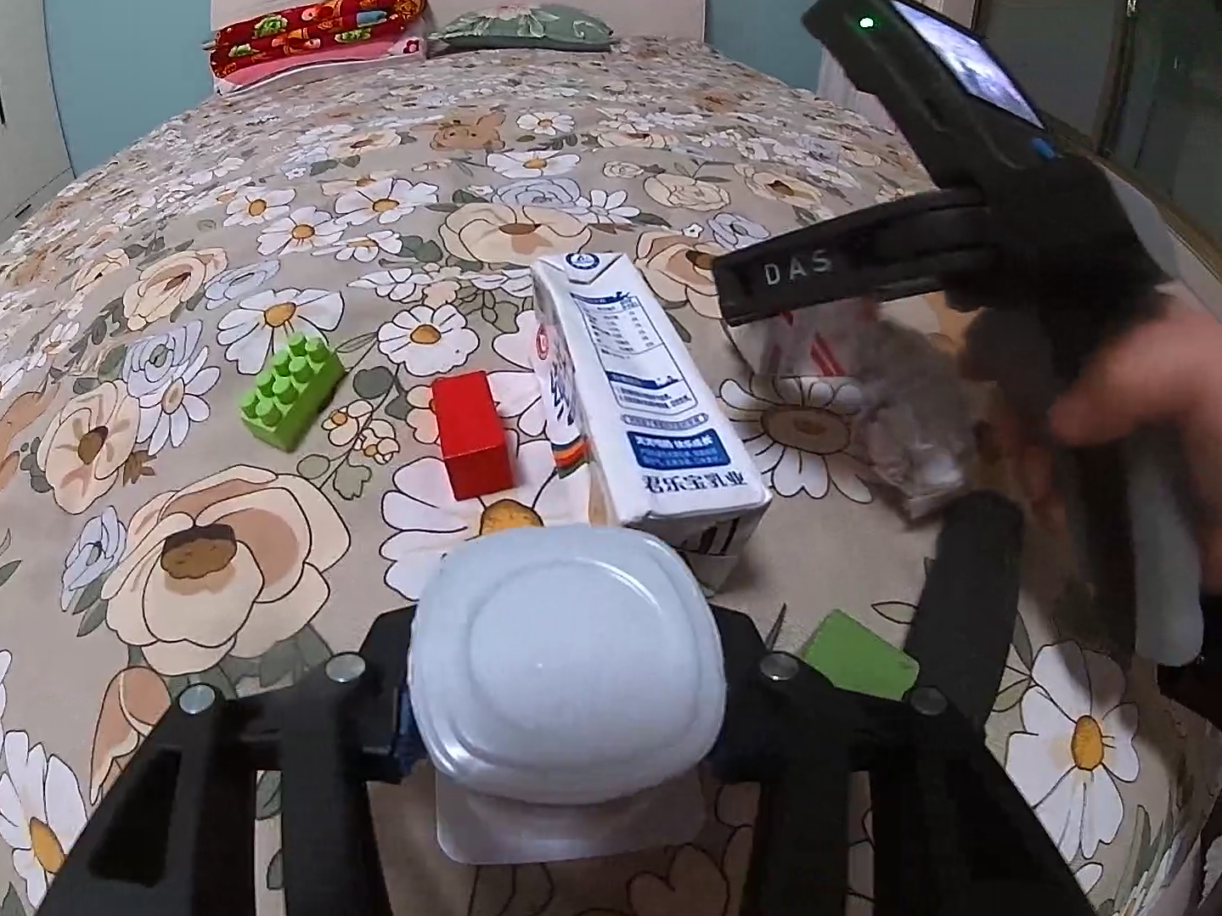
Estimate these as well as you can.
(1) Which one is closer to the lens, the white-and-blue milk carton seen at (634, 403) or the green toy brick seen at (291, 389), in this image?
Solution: white-and-blue milk carton
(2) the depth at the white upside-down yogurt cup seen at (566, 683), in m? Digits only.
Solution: 0.069
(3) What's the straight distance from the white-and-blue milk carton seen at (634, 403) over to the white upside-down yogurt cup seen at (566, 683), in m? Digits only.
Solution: 0.076
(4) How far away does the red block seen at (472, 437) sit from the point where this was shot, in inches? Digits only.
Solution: 6.2
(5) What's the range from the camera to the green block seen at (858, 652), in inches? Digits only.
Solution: 4.1
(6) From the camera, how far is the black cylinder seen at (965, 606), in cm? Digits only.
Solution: 10.8
